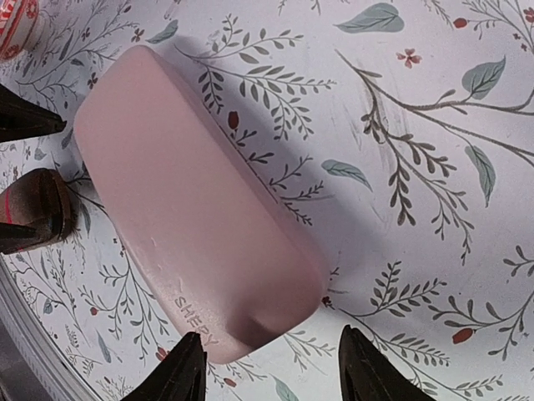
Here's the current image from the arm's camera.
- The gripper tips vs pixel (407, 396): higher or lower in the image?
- higher
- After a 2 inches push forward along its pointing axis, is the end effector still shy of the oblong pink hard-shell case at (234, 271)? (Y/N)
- N
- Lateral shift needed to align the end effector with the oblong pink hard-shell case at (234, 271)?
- left: 0.014 metres
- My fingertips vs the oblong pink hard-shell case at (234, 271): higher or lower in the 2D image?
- lower
